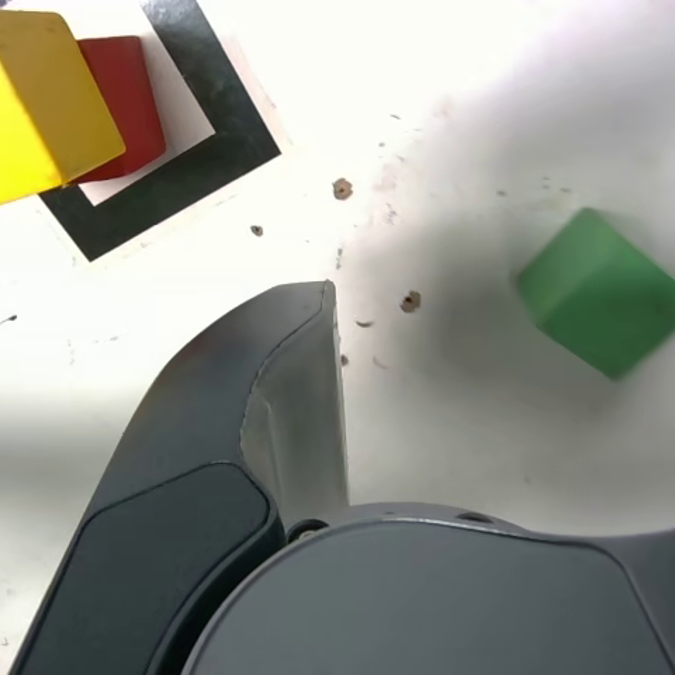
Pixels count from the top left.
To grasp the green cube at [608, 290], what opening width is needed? That'd be about 5.5 cm.
